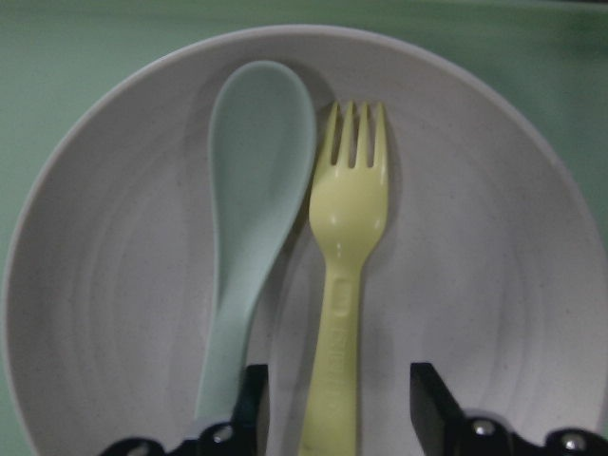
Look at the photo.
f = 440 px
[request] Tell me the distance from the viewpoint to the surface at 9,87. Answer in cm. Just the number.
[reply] 17.3
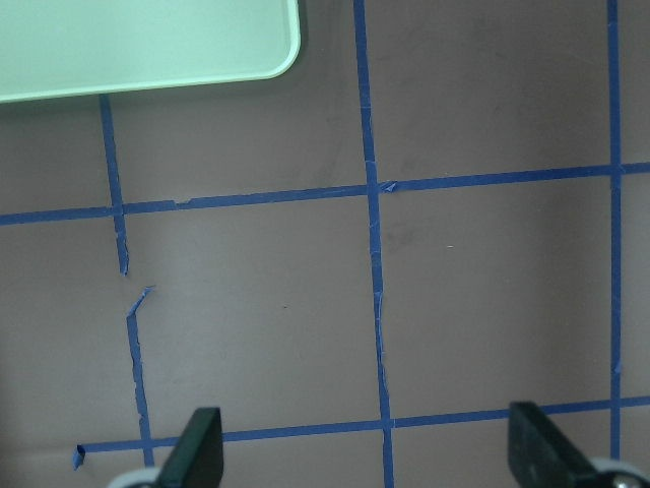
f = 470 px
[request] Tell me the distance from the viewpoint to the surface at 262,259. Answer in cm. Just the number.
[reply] 45.8
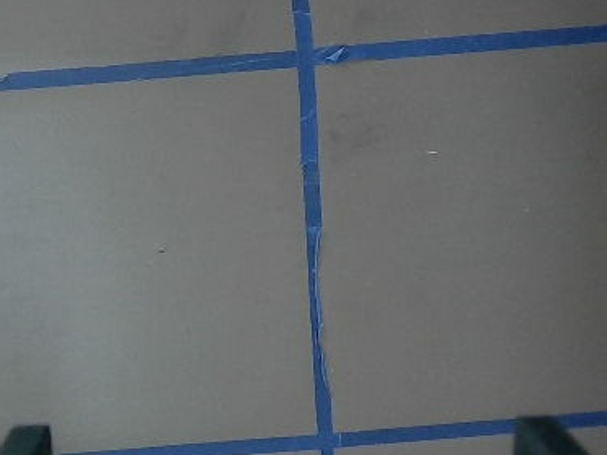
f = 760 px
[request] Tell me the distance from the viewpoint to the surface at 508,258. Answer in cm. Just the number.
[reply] 47.9
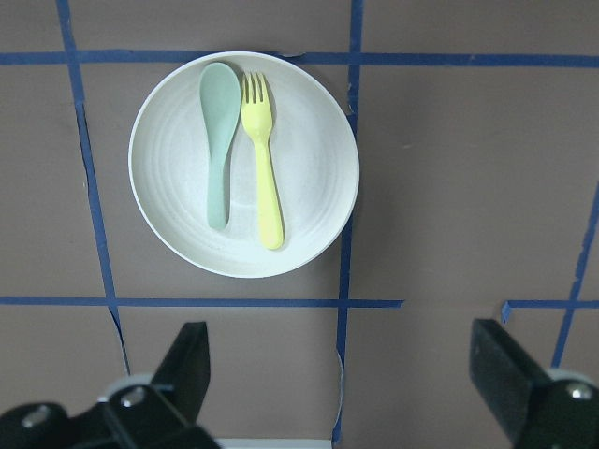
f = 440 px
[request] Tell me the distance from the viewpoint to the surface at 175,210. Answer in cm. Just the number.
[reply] 40.2
